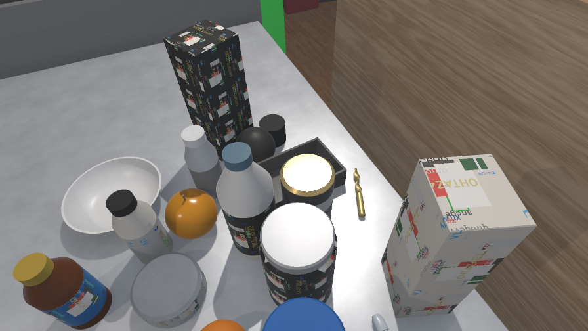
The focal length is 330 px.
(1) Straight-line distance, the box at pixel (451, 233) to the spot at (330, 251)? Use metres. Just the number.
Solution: 0.114
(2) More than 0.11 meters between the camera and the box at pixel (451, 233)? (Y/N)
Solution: Y
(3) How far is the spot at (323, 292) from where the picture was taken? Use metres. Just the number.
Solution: 0.367
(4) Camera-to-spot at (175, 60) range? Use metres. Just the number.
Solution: 0.459
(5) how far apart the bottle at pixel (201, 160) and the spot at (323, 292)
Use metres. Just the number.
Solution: 0.228
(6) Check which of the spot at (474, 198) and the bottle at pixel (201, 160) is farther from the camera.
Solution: bottle at pixel (201, 160)
